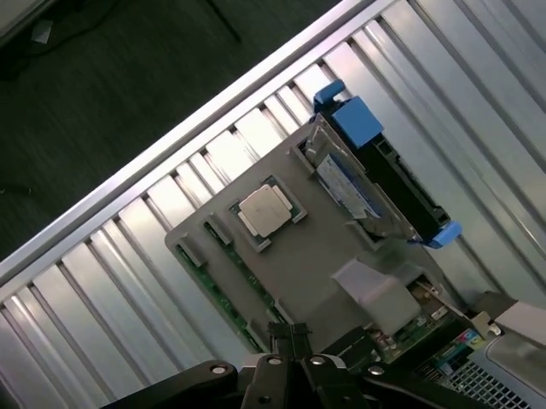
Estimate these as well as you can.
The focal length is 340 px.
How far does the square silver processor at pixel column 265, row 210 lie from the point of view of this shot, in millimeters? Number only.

337

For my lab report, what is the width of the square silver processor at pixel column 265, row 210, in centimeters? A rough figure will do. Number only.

5

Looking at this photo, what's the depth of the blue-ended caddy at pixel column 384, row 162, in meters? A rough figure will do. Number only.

0.20

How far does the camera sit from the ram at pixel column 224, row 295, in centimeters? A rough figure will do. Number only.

35

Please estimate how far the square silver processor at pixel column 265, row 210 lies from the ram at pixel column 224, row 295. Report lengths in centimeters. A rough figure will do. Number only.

10

